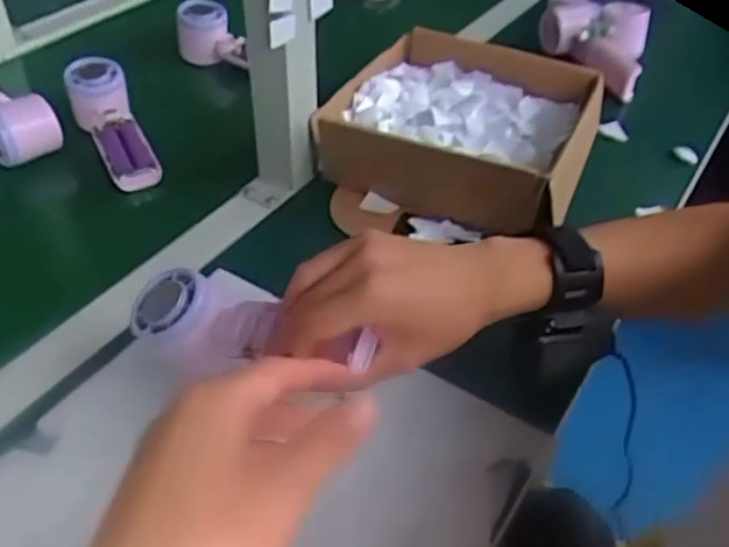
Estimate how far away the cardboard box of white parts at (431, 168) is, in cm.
70.0
